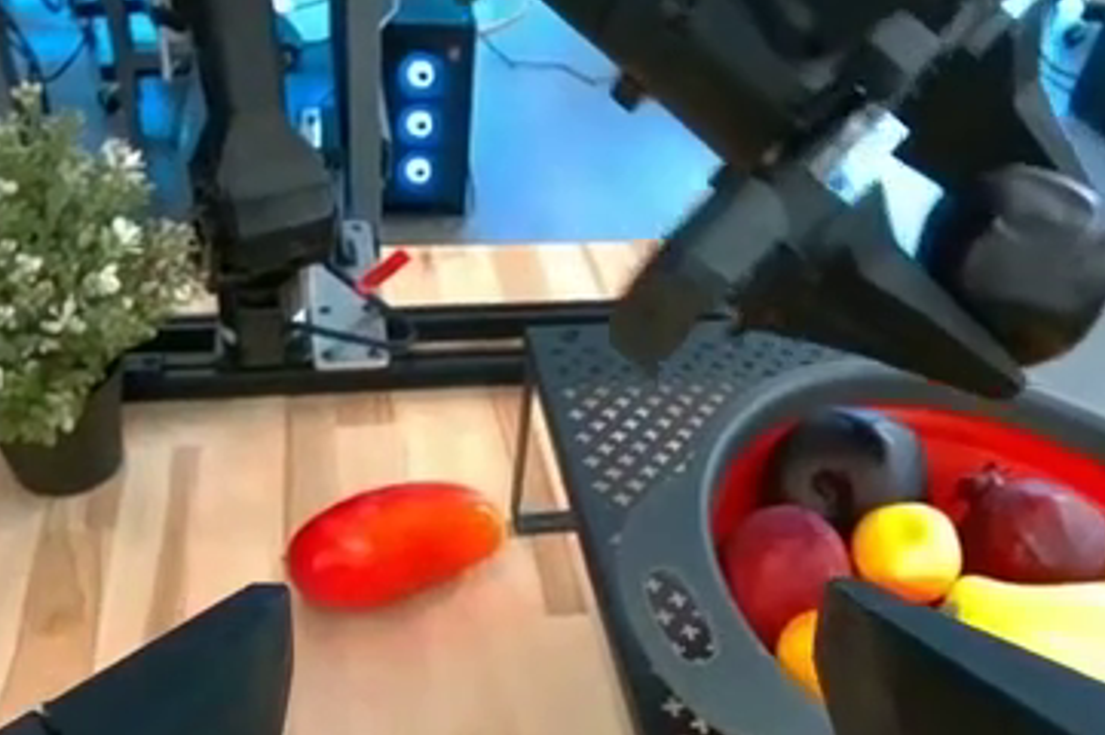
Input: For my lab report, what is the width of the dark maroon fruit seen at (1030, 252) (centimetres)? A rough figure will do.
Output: around 5 centimetres
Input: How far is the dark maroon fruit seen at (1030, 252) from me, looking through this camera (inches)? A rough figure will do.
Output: around 10 inches
